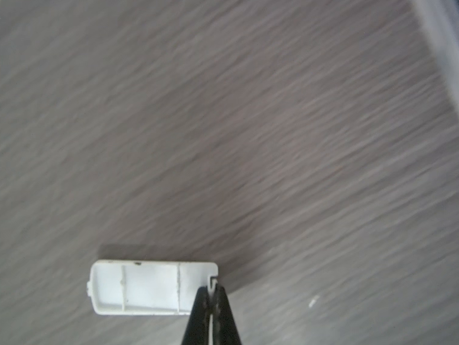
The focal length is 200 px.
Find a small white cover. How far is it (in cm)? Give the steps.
Position in the image: (130, 287)
Edge pixels: (151, 314), (152, 261)
Apparent size = √((152 - 151)² + (314 - 261)²) = 53 px
True size ≈ 2.6 cm
Depth = focal length · true size / apparent size = 200 · 2.6 / 53 = 9.8 cm
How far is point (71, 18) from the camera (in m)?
0.096
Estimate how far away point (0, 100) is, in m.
0.099
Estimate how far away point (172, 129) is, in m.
0.098
